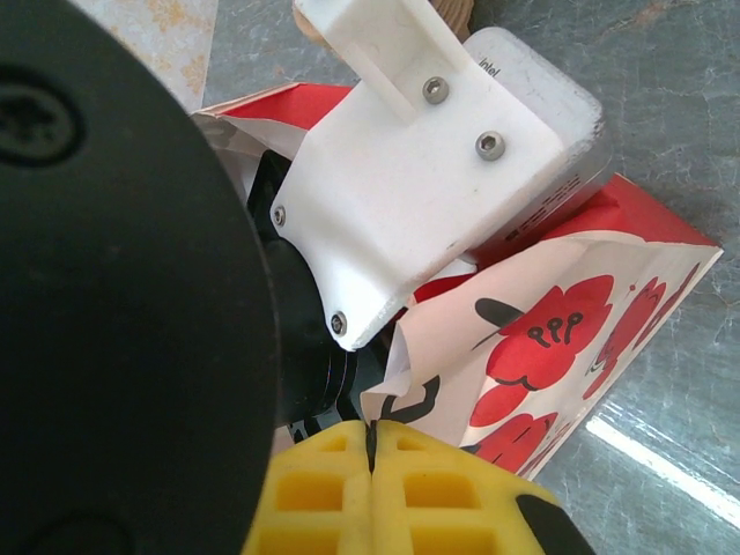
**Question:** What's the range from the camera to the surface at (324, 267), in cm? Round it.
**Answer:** 12

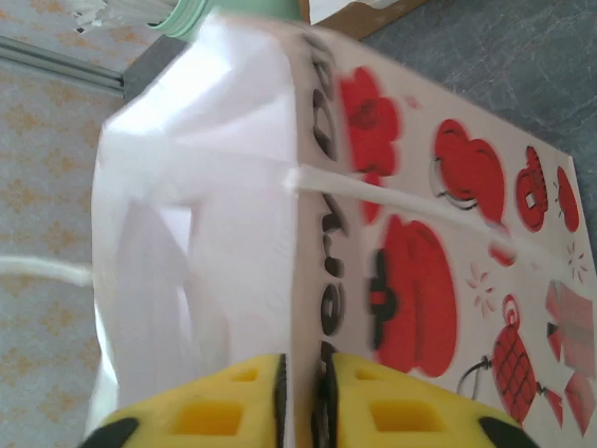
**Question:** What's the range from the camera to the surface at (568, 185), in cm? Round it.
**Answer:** 25

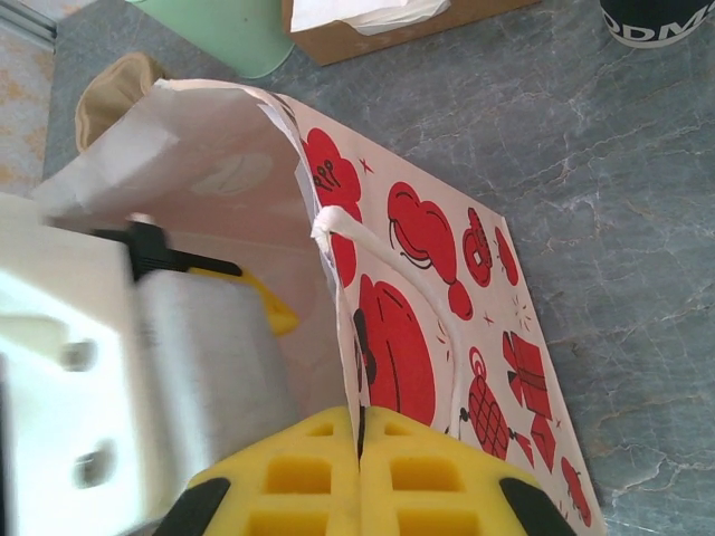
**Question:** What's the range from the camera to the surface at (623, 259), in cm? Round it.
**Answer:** 29

